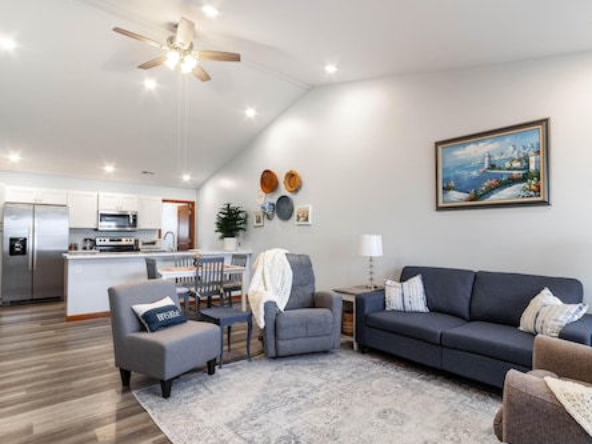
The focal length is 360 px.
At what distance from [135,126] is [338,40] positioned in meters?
3.71

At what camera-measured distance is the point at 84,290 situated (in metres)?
5.40

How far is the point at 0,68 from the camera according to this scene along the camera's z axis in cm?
443

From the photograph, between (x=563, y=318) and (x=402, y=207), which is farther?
(x=402, y=207)

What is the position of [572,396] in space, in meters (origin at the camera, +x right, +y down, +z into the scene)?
(1.04, 0.66, 1.27)

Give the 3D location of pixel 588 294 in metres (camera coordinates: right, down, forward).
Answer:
(2.51, 0.62, 2.90)

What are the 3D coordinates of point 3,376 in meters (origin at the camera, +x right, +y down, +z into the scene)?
(-2.52, 1.35, 3.29)

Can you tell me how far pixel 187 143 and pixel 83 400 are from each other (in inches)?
183

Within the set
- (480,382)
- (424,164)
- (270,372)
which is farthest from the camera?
(424,164)

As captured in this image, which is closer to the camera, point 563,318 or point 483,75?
point 563,318

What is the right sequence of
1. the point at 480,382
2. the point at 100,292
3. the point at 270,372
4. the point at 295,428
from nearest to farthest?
1. the point at 295,428
2. the point at 480,382
3. the point at 270,372
4. the point at 100,292

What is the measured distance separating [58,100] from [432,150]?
488 cm

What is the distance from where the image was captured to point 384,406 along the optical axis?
8.56 ft

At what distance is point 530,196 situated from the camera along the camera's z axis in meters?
3.25

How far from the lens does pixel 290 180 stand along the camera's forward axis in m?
5.78

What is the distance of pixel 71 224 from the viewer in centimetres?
729

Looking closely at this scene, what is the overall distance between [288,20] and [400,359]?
11.4 feet

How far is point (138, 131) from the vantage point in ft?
19.8

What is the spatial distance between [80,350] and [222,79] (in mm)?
3708

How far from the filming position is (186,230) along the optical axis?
30.4 ft

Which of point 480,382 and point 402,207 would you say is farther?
point 402,207

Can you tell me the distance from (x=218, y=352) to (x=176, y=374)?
1.53 feet

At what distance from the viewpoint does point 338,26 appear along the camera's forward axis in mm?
3288
